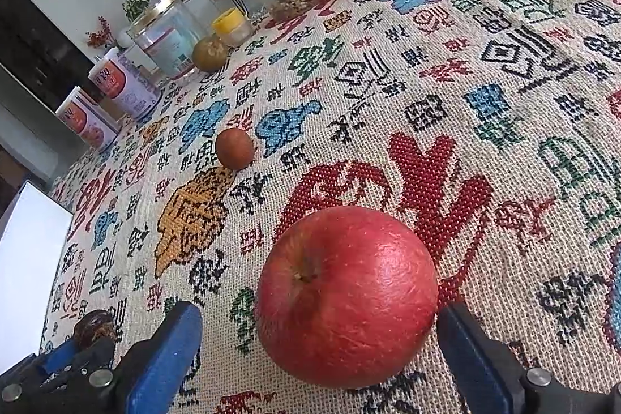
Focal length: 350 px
When you look at this picture and think about how far things are from the camera, which would you say is nearer, the small brown round fruit seen at (234, 150) or the cloth seen at (565, 137)? Reply in plain English.
Measured from the camera, the closer of the small brown round fruit seen at (234, 150) and the cloth seen at (565, 137) is the cloth.
How much jaw opening does the small brown round fruit seen at (234, 150) require, in cm? Reply in plain English.
From the image, the width of the small brown round fruit seen at (234, 150) is estimated at 2.9 cm.
Tell me the distance from the camera to the red apple seen at (347, 286). [cm] Reply in plain English.
The red apple seen at (347, 286) appears at a camera distance of 10.5 cm.
